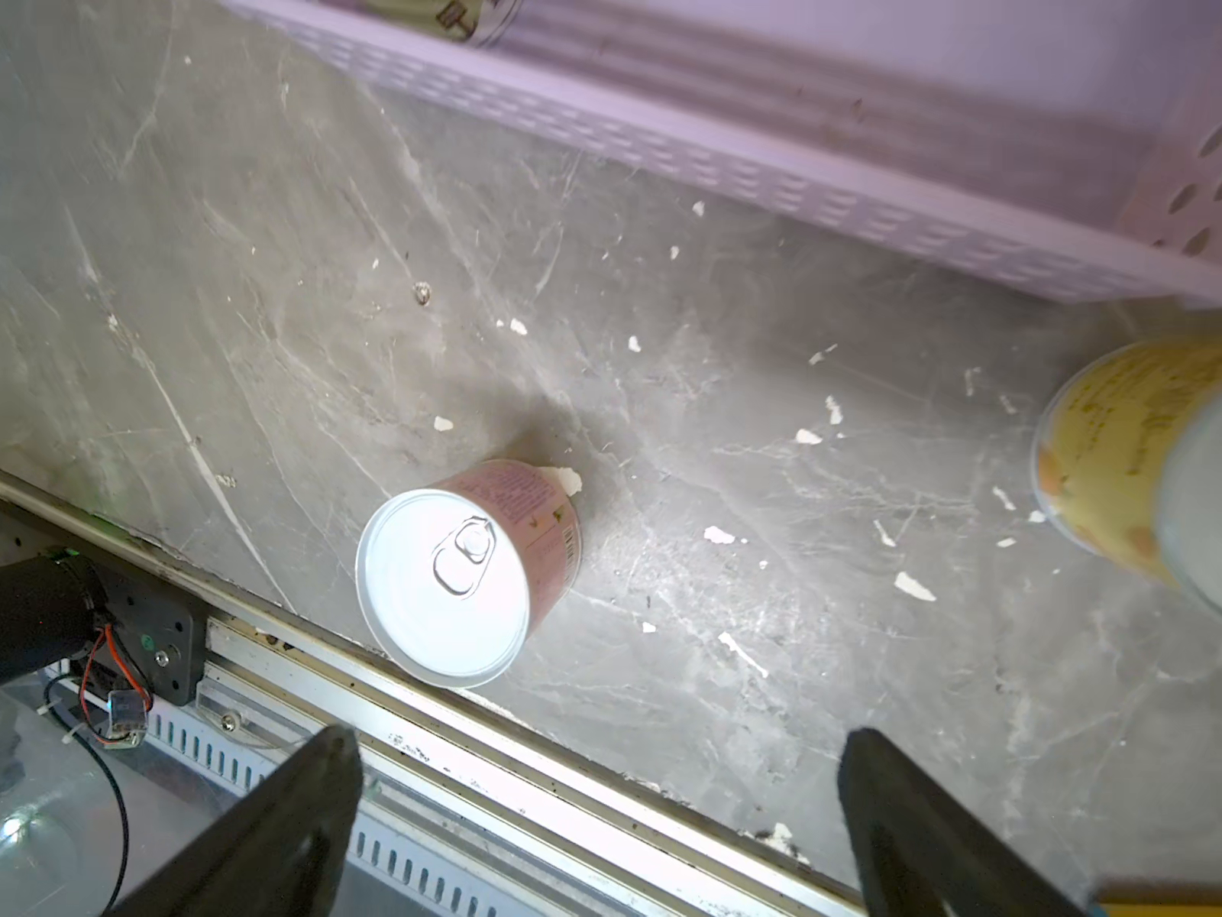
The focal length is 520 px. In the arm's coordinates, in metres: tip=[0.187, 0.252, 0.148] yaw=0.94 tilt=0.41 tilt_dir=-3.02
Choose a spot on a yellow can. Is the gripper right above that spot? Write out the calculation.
Yellow can: pixel (1141, 491)
Where the gripper would land: (682, 524)
Gap right in the picture ≈ 0.128 m
Gap up in the picture ≈ 0.035 m
Picture right, in the arm's axes = (cos(yaw), sin(yaw)) = (cos(0.94), sin(0.94)) = (0.590, 0.808)
Picture up, in the arm's axes = (-sin(yaw), cos(yaw)) = (-0.808, 0.590)
Move = gap right * picture right + gap up * picture up = 0.128 * (0.590, 0.808) + 0.035 * (-0.808, 0.590) = (0.047, 0.124) m
Target = tip + move = (0.187, 0.252) + (0.047, 0.124) = (0.234, 0.376) m
Distance to move = sqrt(0.047^2 + 0.124^2) = 0.133 m
Lined up (within 0.02 m)? 0.133 >= 0.02, so no
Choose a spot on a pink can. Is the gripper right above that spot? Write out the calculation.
Pink can: pixel (450, 580)
Where the gripper would land: (682, 524)
Gap right in the picture ≈ -0.082 m
Gap up in the picture ≈ -0.012 m
Picture right, in the arm's axes = (cos(yaw), sin(yaw)) = (cos(0.94), sin(0.94)) = (0.590, 0.808)
Picture up, in the arm's axes = (-sin(yaw), cos(yaw)) = (-0.808, 0.590)
Move = gap right * picture right + gap up * picture up = -0.082 * (0.590, 0.808) + (-0.012) * (-0.808, 0.590) = (-0.039, -0.073) m
Target = tip + move = (0.187, 0.252) + (-0.039, -0.073) = (0.148, 0.179) m
Distance to move = sqrt((-0.039)^2 + (-0.073)^2) = 0.083 m
Lined up (within 0.02 m)? 0.083 >= 0.02, so no
